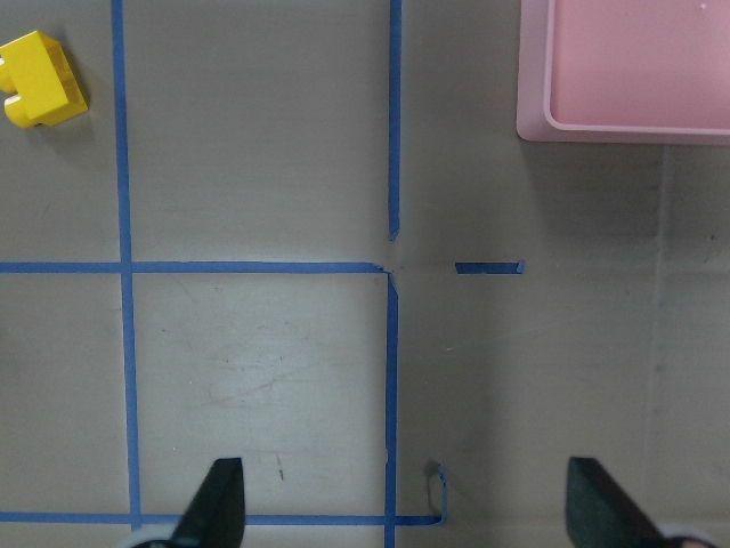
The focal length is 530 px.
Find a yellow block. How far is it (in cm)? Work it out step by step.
Position in the image: (40, 77)
Endpoints: (9, 94), (72, 66)
Span in pixels = √((72 − 9)² + (94 − 66)²) = 69 px
Real span ≈ 5.9 cm
Depth = focal length × real span / span in pixels = 530 × 5.9 / 69 = 45.3 cm
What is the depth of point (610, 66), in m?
0.45
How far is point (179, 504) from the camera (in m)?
0.50
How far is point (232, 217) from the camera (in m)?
0.47
